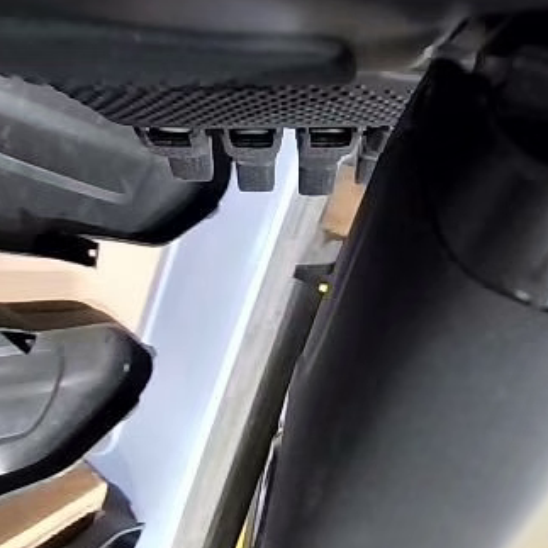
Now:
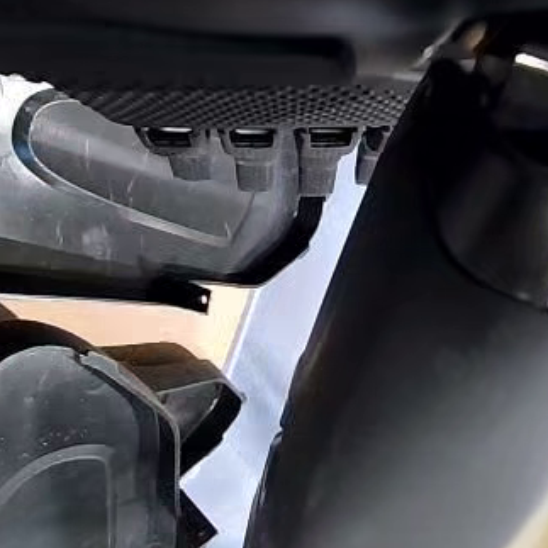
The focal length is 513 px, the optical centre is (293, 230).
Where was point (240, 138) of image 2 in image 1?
on the gripper
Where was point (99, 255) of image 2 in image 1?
out of view
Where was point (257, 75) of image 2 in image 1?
on the gripper
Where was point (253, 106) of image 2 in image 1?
on the gripper
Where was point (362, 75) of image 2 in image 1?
on the gripper
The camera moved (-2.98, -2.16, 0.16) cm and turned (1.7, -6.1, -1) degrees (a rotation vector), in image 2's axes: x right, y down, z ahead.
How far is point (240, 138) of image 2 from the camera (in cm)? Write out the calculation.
Match in image 1: it moves with the camera, so can't triangulate
Estimated depth: about 12.4 cm
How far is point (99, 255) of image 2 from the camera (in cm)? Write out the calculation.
Match in image 1: out of view, so can't triangulate
Estimated depth: about 29.1 cm
